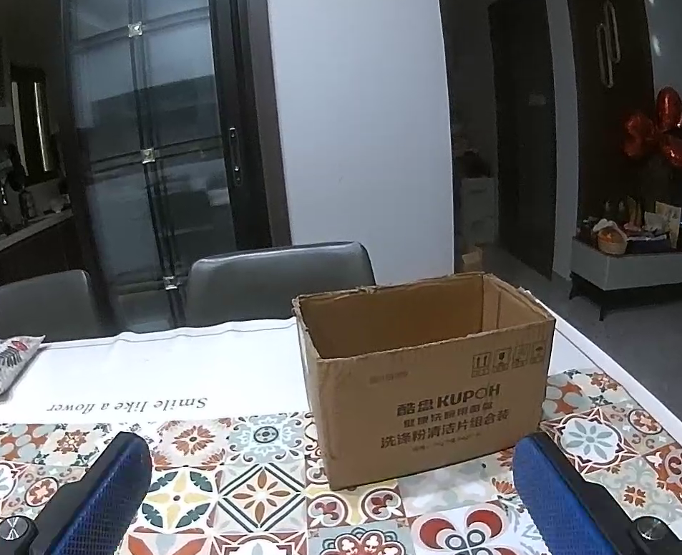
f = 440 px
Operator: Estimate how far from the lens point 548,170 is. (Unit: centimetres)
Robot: 276.9
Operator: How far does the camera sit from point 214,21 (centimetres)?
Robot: 135.4
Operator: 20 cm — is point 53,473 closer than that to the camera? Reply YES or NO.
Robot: NO
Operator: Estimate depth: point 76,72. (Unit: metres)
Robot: 1.361
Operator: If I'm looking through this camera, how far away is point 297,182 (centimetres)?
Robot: 149.6
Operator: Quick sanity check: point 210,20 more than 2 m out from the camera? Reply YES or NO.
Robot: NO
